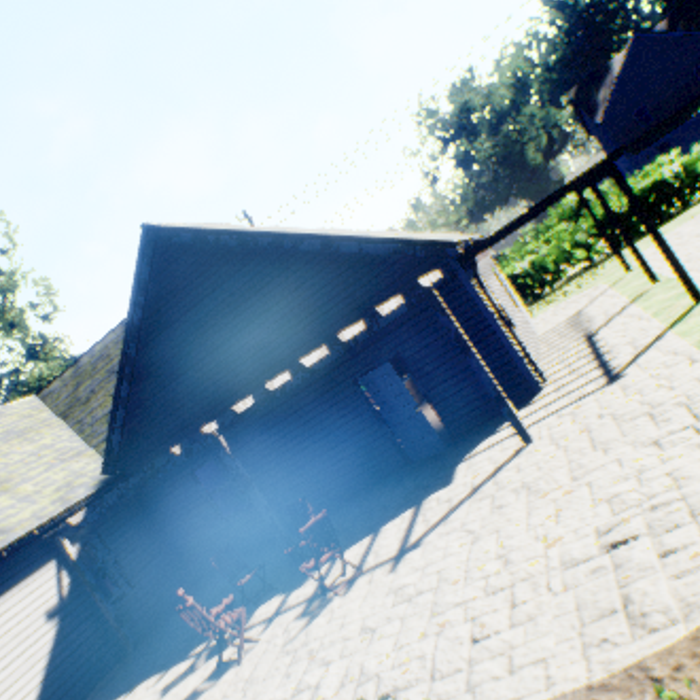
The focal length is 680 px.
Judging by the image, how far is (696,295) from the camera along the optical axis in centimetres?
1380

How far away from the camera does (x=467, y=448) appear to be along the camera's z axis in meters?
13.5

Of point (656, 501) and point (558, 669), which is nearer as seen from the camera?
point (558, 669)

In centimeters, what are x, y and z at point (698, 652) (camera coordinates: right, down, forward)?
(223, 200, 462)

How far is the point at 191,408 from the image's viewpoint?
16297mm

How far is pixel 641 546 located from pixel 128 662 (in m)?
11.0

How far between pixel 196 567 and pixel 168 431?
373 cm

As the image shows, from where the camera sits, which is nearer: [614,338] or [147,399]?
[614,338]

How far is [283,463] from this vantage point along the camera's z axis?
16.0m

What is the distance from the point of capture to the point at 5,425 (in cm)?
1985

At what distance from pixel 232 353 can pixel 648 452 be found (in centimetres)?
983

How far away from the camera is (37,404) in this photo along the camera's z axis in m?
22.4

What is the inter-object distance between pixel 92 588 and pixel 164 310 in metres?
6.67

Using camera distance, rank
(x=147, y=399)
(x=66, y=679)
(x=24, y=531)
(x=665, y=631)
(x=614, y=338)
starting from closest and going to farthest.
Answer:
(x=665, y=631), (x=66, y=679), (x=24, y=531), (x=614, y=338), (x=147, y=399)

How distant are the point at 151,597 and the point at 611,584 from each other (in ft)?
41.4

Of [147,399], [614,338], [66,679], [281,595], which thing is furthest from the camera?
[147,399]

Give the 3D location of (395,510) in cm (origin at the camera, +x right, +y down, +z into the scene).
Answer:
(75, 294, 1230)

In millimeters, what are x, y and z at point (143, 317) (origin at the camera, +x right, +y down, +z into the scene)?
(-5019, -752, 15850)

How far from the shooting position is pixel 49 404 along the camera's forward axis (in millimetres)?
22158

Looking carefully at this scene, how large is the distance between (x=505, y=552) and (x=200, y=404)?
1007cm

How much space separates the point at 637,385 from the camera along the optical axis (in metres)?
11.0

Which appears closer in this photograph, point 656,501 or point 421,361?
point 656,501

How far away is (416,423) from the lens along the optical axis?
14.6 m
